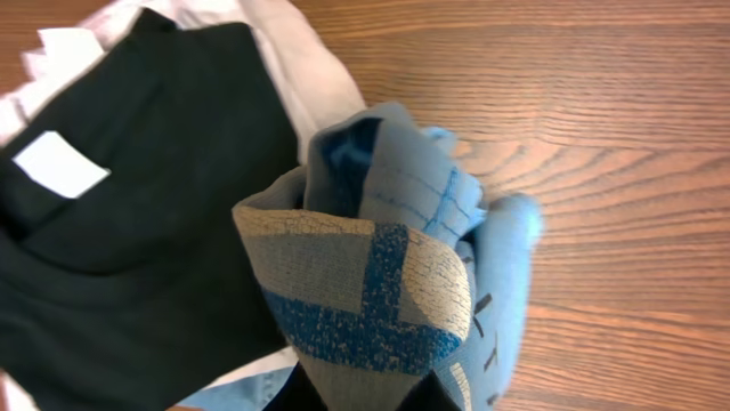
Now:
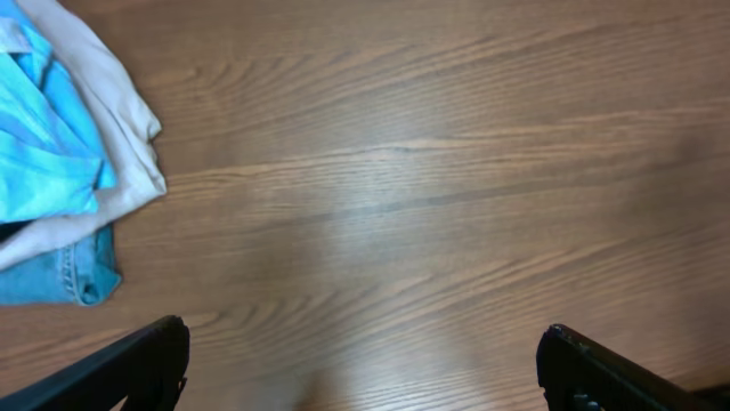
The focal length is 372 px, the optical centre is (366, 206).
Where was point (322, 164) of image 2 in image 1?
[631, 328]
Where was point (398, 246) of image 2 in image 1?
out of view
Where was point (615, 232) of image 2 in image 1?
out of view
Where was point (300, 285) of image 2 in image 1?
out of view
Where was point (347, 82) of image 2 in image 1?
[713, 209]
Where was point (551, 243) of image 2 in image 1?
out of view
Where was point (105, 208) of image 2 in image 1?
hidden
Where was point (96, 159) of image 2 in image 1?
hidden
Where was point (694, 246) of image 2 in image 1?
out of view
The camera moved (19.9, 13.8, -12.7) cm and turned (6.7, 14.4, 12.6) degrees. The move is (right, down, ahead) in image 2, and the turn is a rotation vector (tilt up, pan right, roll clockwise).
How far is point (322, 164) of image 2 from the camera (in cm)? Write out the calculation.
Match in image 1: (631, 328)
Lens distortion: small
Without the rotation = (631, 328) rotated by (-6.7, -14.4, -12.6) degrees = (537, 311)
Parallax in x = 537 - 322 = 215 px
Pixels from centre = 537 - 366 = 171 px
Depth = (focal length × move right - pixels from centre × move ahead) / parallax = (372 × 19.9 - 171 × (-12.7)) / 215 = (7402.8 - (-2171.7)) / 215 = 9574.5 / 215 = 44.5 cm
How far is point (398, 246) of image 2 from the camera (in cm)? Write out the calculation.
Match in image 1: out of view, so can't triangulate
Estimated depth ≈ 44.3 cm
